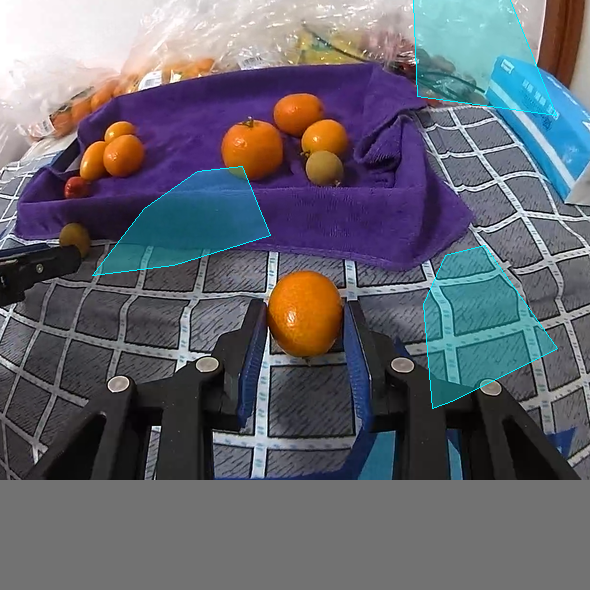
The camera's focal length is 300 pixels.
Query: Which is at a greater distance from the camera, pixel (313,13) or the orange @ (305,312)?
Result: Pixel (313,13) is deeper.
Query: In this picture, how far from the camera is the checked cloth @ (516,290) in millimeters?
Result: It's roughly 119mm from the lens.
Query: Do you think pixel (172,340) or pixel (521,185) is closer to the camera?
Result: Pixel (172,340) is nearer.
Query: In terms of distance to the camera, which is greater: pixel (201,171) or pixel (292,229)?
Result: It would be pixel (201,171).
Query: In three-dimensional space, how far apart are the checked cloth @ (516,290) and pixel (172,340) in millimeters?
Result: Looks like 178mm.
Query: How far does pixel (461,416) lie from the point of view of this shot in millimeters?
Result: That's 61mm.
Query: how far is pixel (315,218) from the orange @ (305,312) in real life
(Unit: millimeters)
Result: Close to 58mm.
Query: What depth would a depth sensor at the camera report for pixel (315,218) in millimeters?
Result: Somewhere near 150mm.
